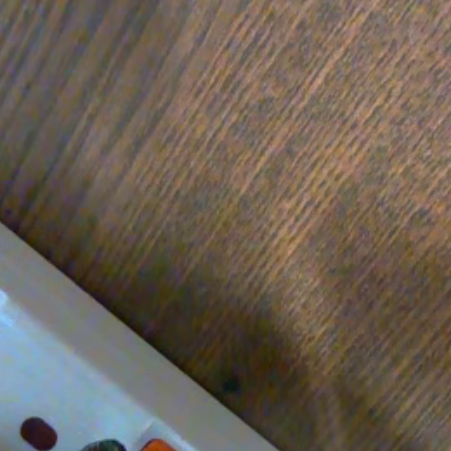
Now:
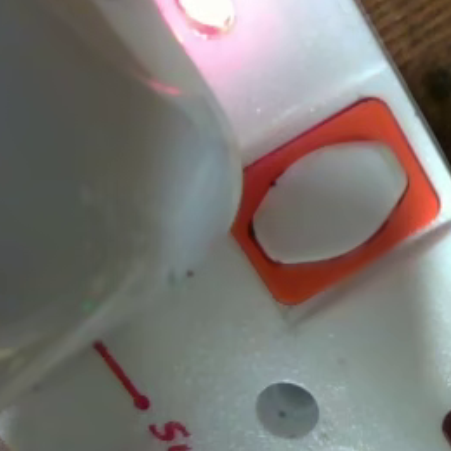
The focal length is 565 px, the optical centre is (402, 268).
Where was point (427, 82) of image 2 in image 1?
[222, 382]
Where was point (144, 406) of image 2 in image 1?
out of view
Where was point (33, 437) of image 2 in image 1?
out of view
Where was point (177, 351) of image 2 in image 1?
out of view
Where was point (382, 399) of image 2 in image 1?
out of view
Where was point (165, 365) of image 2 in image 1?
out of view
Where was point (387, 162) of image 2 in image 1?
out of view
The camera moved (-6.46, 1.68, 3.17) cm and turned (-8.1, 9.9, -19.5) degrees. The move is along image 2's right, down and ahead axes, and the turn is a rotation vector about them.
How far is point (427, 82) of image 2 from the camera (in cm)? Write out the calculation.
Match in image 1: (222, 382)
Lens distortion: small
Corrected for the turn = (222, 382) rotated by (8.1, -9.9, 19.5) degrees = (95, 220)
Disparity in x = 95 − 427 = -332 px
Pixels from centre = 95 − 402 = -307 px
Depth = (focal length × move right − pixels from centre × move ahead) / disparity = (565 × (-6.46) − (-307) × 3.17) / (-332) = (-3649.9 − (-973.19)) / (-332) = -2676.71 / (-332) = 8.1 cm
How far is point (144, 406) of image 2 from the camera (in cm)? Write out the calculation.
Match in image 1: out of view, so can't triangulate
Depth by eye ≈ 6.7 cm
